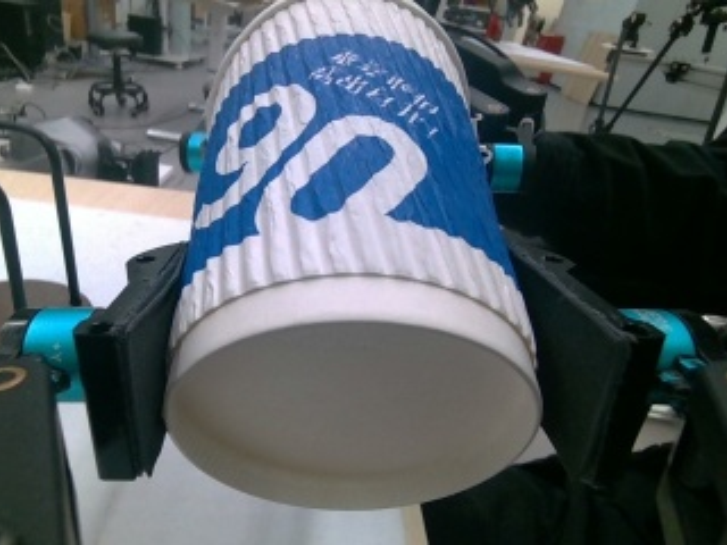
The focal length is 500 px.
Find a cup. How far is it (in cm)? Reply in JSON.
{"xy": [355, 393], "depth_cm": 7.3}
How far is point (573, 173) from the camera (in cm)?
31.0
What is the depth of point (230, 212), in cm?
8.3
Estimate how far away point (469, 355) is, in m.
0.067
